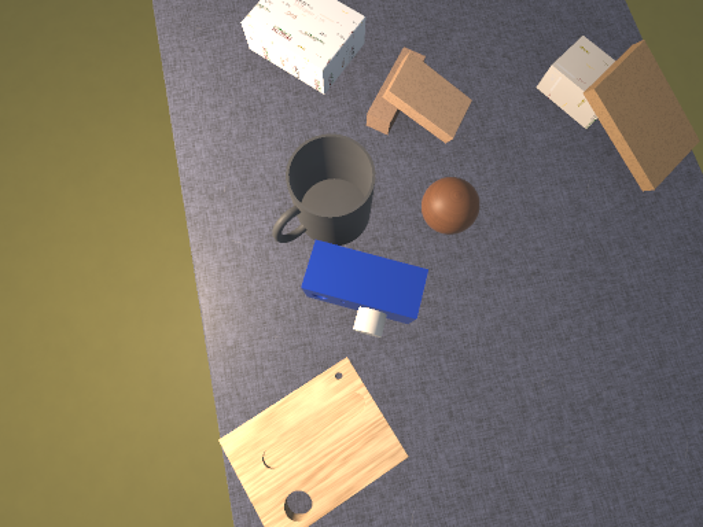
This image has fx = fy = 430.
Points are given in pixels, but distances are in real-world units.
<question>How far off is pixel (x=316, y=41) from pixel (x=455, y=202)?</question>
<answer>around 26.8 centimetres</answer>
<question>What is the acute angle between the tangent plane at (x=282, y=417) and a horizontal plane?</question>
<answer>around 0°</answer>
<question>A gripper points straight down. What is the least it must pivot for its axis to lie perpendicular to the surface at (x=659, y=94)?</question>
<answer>around 23°</answer>
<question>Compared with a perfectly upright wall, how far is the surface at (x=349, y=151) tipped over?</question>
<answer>around 0°</answer>
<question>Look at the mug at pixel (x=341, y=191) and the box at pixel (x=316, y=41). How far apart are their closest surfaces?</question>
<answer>around 11.9 centimetres</answer>
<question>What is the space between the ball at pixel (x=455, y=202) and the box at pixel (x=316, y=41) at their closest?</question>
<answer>around 19.2 centimetres</answer>
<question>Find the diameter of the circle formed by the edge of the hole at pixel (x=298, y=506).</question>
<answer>around 2.9 centimetres</answer>
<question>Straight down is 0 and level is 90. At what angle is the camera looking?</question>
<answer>around 13°</answer>
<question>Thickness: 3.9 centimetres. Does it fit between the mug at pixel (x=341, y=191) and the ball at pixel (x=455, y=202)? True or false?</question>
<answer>true</answer>
